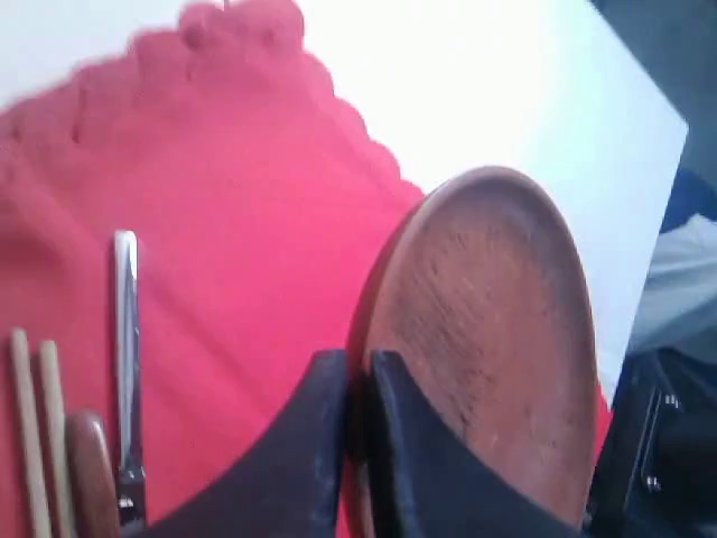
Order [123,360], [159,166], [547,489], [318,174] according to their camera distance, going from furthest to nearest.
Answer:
[318,174], [159,166], [123,360], [547,489]

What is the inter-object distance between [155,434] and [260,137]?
179 millimetres

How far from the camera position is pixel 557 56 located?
58.4 cm

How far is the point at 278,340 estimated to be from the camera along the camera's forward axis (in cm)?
31.1

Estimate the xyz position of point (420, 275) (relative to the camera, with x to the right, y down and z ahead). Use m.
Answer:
(0.018, 0.009, 0.151)

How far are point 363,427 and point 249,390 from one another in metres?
0.209

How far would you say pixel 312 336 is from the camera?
1.058 feet

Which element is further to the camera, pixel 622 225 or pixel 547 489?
pixel 622 225

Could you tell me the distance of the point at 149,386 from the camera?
0.883ft

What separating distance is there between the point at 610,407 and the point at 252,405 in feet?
0.944

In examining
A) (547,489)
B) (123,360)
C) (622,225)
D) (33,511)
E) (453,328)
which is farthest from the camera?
(622,225)

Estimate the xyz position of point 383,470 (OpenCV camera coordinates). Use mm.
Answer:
(4, 31, 76)

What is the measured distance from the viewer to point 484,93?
49.7 centimetres

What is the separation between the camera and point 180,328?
28.5 centimetres

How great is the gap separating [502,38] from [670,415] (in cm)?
36.1

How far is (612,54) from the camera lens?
0.653 m

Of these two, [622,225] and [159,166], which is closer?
[159,166]

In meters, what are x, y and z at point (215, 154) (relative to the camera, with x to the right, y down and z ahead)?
(-0.082, -0.053, 0.324)

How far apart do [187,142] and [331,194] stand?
95 mm

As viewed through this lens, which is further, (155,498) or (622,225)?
(622,225)

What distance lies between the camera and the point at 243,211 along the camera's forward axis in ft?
1.057

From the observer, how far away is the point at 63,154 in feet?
0.908

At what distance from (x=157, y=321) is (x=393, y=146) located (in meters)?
0.217
